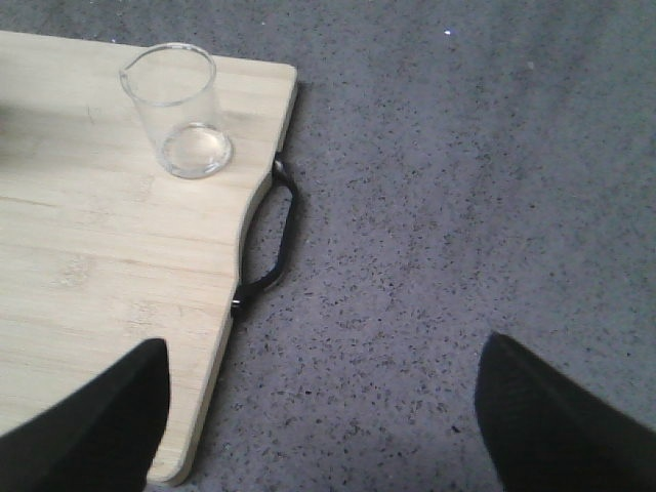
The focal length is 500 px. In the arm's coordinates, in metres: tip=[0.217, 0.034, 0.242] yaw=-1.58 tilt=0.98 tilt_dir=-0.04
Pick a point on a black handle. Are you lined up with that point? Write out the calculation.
Black handle: pixel (247, 291)
Going straight down, the gripper lands at: (325, 479)
Error right in the image: about -0.039 m
Error up in the image: about 0.088 m
Image right, in the arm's axes = (cos(yaw), sin(yaw)) = (cos(-1.58), sin(-1.58)) = (-0.009, -1.000)
Image up, in the arm's axes = (-sin(yaw), cos(yaw)) = (1.000, -0.009)
Move = error right * image right + error up * image up = -0.039 * (-0.009, -1.000) + 0.088 * (1.000, -0.009) = (0.088, 0.038) m
New position = tip + move = (0.217, 0.034) + (0.088, 0.038) = (0.305, 0.072) m
Length of the move = sqrt(0.088^2 + 0.038^2) = 0.096 m
Lined up (within 0.02 m)? 0.096 >= 0.02, so no
